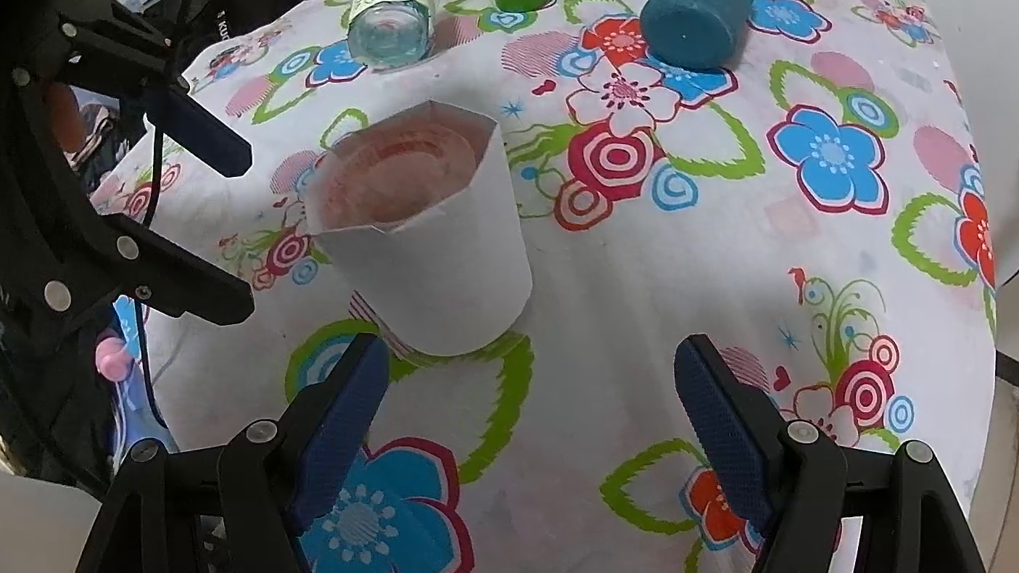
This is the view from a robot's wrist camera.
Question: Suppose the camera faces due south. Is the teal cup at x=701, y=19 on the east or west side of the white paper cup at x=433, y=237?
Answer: west

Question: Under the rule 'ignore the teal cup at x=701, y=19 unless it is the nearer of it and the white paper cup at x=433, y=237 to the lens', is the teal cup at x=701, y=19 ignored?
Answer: yes

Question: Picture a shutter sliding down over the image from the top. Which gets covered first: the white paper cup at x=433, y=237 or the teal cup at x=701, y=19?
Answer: the teal cup

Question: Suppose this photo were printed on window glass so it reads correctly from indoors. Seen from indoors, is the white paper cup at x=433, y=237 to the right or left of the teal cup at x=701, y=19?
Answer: left

